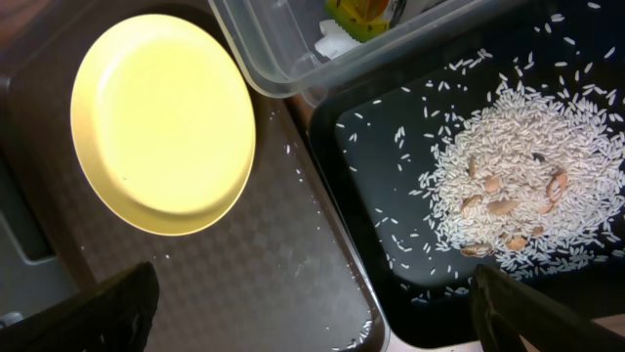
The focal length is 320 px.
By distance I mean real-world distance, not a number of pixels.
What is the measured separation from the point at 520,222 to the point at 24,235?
0.46 metres

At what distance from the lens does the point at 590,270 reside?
21.7cm

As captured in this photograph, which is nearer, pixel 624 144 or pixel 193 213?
pixel 624 144

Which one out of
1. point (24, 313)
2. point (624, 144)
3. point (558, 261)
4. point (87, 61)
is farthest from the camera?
point (24, 313)

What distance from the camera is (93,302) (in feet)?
0.23

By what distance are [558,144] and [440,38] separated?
0.10m

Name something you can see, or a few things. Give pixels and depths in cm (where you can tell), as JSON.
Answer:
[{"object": "yellow plate", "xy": [161, 121], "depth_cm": 28.6}, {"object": "clear tub", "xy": [294, 49]}, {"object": "black tray", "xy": [391, 166], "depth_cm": 24.1}, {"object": "green-and-orange wrapper", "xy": [366, 15]}]

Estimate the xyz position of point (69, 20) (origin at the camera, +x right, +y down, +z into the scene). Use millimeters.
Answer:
(-225, -145, 294)

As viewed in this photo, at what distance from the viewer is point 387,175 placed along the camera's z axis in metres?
0.24

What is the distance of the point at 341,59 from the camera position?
147 mm

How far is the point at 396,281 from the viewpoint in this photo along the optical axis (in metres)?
0.25

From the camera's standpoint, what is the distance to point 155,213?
11.83 inches

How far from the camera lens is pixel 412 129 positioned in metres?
0.23

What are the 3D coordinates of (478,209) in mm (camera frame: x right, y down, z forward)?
(122, 25, 228)

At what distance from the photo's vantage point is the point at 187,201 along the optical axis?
0.29m

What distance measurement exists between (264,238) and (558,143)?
0.754 ft

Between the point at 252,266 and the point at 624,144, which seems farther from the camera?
the point at 252,266

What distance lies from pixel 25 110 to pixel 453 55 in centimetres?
41.2
